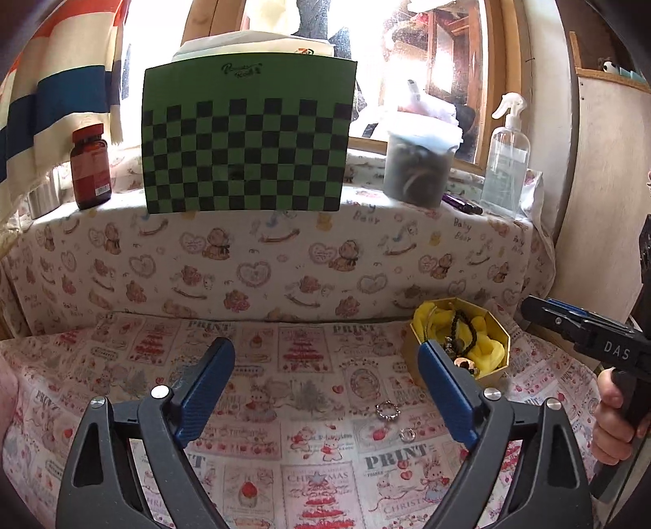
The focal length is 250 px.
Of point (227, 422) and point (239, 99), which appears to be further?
point (227, 422)

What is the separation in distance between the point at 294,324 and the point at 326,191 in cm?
16.1

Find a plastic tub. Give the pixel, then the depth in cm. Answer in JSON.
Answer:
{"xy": [419, 167], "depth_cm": 24.5}

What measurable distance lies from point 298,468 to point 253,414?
61 mm

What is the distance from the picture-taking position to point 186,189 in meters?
0.175

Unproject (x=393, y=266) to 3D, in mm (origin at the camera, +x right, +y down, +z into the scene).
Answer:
(79, -6, 277)

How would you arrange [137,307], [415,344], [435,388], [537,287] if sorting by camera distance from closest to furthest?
[435,388] < [415,344] < [137,307] < [537,287]

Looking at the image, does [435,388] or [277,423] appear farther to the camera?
[277,423]

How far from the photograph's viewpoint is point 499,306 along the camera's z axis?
0.971ft

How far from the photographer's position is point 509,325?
0.884 feet

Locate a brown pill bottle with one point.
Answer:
(90, 167)

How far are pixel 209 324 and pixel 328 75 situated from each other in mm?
280

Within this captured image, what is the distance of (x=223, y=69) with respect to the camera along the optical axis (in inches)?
5.00

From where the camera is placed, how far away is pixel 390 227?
0.251 m

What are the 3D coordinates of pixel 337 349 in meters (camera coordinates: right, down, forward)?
(0.014, 0.083, 0.257)

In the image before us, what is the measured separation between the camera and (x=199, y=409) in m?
0.068

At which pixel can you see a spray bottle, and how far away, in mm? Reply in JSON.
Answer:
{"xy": [507, 163], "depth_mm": 275}

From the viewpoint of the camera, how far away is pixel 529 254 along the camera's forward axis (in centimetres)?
31.3

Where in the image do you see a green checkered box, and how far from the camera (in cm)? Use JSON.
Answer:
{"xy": [248, 138], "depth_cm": 16.3}

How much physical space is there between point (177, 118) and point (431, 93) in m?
0.505

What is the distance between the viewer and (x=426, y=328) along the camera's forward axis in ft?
0.774
